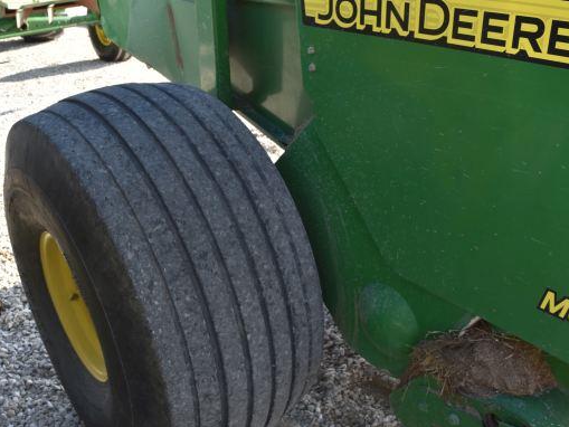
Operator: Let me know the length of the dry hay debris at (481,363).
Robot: 1.2 ft
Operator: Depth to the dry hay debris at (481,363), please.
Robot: 9.3 ft
